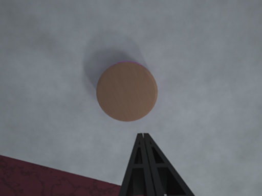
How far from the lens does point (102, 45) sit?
0.24 meters

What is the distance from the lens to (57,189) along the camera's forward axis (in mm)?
1144

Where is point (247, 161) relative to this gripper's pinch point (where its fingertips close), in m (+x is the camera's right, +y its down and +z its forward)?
(0.199, 0.081, 0.158)

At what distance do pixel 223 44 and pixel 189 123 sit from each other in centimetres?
13.1

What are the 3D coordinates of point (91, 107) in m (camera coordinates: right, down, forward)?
(-0.063, 0.015, 0.268)

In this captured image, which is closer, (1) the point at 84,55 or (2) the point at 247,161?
(1) the point at 84,55

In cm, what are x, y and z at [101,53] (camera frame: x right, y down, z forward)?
(-4.3, -6.5, 24.5)

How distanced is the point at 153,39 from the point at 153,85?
70 millimetres

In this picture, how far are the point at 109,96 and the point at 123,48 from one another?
75mm

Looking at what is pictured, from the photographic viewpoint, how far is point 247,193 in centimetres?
31.9

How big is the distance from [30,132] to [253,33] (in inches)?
14.86

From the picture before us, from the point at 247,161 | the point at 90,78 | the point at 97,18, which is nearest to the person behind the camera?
the point at 97,18

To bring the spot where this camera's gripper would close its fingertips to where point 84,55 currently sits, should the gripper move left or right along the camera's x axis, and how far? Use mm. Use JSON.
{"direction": "left", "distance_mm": 78}

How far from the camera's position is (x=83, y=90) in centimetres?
26.0

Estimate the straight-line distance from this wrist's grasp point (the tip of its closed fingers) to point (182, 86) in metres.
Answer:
0.15

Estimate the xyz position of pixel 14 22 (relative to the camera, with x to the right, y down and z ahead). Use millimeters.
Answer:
(-161, -105, 232)

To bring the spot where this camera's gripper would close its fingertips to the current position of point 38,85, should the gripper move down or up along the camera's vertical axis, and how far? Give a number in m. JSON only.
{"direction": "up", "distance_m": 0.054}

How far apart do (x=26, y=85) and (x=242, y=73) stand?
1.092ft

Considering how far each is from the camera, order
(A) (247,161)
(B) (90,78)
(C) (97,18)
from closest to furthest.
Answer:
(C) (97,18), (B) (90,78), (A) (247,161)

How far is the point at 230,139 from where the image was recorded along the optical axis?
0.29m

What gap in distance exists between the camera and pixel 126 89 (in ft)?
0.74

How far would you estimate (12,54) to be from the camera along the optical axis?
0.24m

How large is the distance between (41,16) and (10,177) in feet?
4.23

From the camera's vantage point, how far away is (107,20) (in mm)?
233

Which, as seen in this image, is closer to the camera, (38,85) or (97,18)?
(97,18)

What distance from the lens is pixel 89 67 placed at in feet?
0.82

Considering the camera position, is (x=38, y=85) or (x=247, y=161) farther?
(x=247, y=161)
